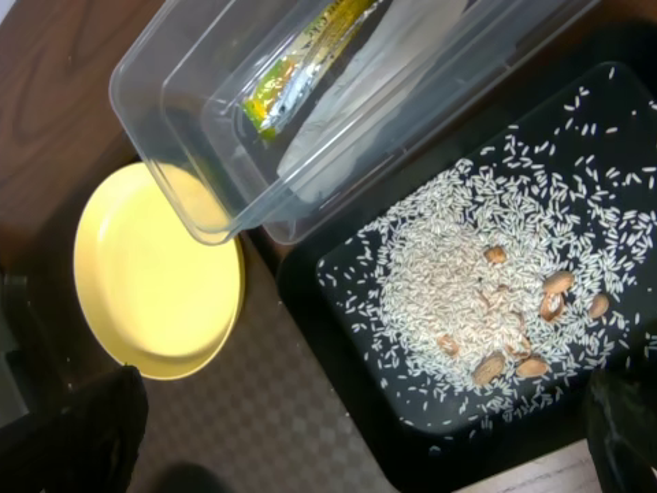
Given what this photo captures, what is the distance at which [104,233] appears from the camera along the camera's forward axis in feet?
1.398

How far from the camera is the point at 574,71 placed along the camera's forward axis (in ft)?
0.838

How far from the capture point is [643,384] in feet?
0.816

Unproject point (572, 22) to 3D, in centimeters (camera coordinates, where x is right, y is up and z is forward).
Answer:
(14.6, 13.4, 25.4)

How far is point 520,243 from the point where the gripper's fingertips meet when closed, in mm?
219

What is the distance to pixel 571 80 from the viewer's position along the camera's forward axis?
10.16 inches

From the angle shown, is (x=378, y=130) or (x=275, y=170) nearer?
(x=378, y=130)

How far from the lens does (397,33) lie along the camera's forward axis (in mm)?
279

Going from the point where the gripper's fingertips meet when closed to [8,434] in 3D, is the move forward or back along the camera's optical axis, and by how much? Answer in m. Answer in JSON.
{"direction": "back", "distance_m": 0.027}

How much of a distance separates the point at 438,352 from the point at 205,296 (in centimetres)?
20.1

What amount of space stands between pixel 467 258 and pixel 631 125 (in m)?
0.124

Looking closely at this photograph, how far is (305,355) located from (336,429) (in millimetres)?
61

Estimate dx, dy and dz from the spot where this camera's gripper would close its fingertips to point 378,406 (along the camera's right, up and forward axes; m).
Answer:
(0.031, -0.084, 0.232)

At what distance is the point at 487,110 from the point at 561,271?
0.368ft

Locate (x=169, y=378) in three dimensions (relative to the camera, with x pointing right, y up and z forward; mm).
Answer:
(-136, -114, 391)

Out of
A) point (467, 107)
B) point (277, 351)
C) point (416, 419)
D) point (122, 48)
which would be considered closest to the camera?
point (467, 107)

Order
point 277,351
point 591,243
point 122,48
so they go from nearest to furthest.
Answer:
point 591,243
point 277,351
point 122,48

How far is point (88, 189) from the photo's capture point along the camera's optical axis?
0.441m

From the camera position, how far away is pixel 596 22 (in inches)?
9.87

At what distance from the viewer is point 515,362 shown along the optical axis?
0.283 m

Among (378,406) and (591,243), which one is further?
(378,406)

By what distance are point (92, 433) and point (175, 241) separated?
33.0 cm

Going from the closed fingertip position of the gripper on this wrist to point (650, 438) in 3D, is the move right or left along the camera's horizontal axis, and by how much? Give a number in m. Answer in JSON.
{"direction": "right", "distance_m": 0.048}

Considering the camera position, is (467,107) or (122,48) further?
(122,48)

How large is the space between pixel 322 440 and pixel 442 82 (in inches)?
10.92

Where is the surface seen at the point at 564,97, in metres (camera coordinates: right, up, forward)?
(0.144, 0.091, 0.260)

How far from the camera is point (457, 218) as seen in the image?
0.293 m
